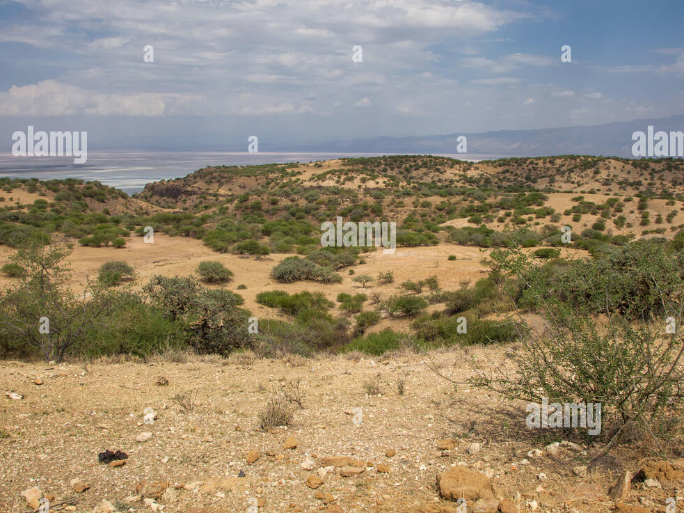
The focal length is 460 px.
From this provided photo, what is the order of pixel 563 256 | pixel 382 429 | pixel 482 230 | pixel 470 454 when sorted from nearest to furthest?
1. pixel 470 454
2. pixel 382 429
3. pixel 563 256
4. pixel 482 230

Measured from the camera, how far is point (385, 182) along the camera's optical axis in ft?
182

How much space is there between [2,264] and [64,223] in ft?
42.0

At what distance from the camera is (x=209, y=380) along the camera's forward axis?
7.48 m

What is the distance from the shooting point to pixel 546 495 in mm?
3615

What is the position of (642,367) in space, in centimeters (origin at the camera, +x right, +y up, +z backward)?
(299, -110, -445)

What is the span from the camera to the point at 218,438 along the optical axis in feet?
17.1

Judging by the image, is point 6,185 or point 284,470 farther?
point 6,185

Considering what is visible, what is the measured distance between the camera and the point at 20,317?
29.8ft

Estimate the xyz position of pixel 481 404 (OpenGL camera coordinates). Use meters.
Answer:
(1.85, -1.96, -5.99)

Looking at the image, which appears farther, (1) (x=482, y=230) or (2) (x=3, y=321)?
(1) (x=482, y=230)

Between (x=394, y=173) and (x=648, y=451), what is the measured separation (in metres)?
63.4

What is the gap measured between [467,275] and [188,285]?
12.8 metres

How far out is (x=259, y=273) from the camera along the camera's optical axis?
22.6m

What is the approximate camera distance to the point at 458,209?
4337 centimetres

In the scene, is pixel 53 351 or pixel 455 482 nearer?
pixel 455 482

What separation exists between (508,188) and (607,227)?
71.6ft

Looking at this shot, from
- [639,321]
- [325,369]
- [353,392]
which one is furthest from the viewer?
[639,321]

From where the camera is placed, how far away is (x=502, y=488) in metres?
3.80

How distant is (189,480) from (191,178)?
67023mm

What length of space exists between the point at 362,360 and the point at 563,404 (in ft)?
16.3

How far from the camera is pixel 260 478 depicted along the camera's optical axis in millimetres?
4261

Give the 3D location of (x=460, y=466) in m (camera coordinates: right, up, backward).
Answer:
(1.07, -1.89, -4.07)
